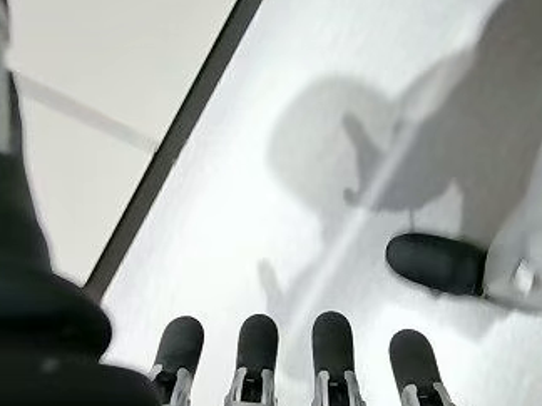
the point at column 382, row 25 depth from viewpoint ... 658 millimeters.
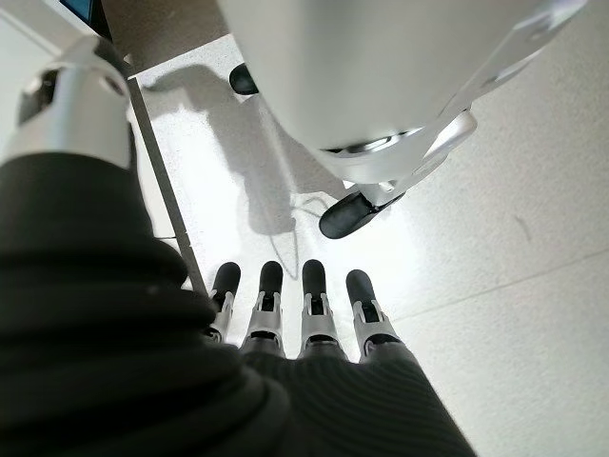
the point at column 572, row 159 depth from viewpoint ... 570 millimeters.
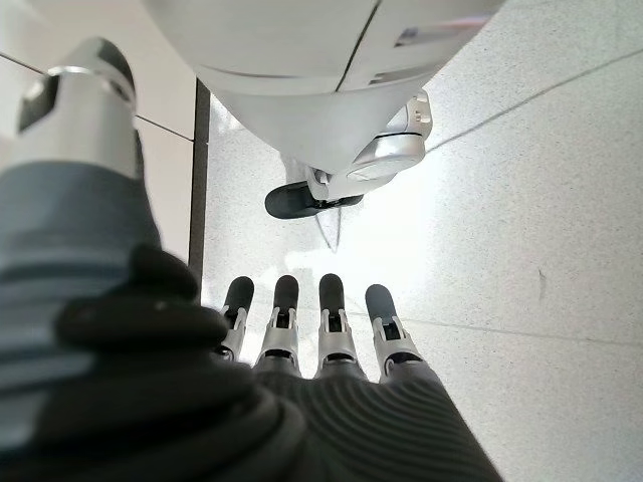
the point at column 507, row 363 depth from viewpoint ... 559 millimeters.
